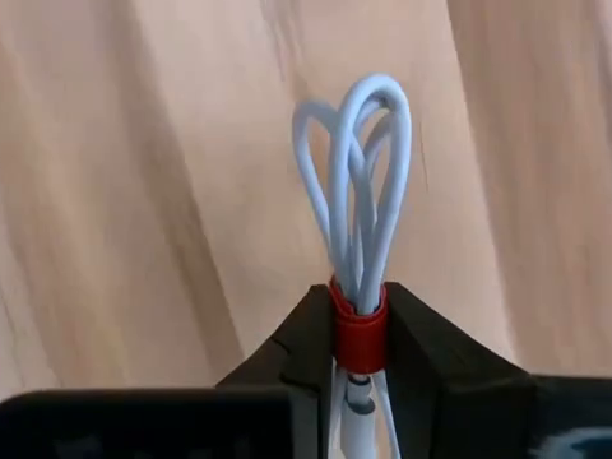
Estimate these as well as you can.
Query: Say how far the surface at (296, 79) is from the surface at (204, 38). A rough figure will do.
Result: Approximately 3 cm.
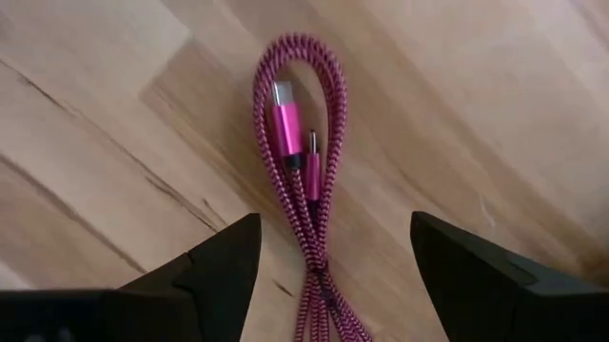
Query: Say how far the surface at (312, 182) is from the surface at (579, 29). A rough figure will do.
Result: Approximately 11 cm.
